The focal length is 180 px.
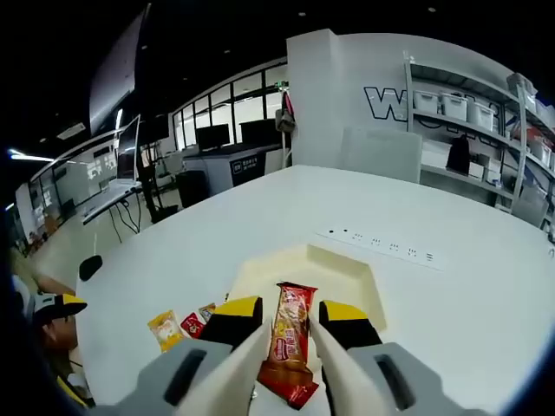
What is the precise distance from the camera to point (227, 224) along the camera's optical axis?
0.46m

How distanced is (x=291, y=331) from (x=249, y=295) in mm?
160

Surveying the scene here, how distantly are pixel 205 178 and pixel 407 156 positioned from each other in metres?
2.33

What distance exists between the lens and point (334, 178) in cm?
79.3

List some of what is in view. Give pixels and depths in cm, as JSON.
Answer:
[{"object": "snack bar", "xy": [289, 338], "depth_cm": 10.0}, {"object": "cream tray", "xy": [305, 270], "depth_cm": 29.1}]

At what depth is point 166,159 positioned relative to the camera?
12.109ft

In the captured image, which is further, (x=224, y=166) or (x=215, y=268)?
(x=224, y=166)

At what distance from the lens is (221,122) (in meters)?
3.90

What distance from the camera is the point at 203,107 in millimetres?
3953

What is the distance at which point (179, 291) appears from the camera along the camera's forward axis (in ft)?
0.84

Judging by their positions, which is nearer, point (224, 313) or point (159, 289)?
point (224, 313)

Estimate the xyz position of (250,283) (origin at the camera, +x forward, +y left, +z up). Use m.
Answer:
(0.257, 0.056, -0.098)

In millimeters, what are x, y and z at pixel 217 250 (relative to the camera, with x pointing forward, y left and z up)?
(361, 148, -70)

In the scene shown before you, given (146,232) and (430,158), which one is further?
(430,158)

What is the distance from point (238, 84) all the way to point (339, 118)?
8.817ft

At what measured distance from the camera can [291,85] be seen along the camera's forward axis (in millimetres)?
2125

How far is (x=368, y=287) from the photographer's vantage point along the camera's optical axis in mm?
229

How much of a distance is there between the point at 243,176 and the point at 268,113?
191.7cm
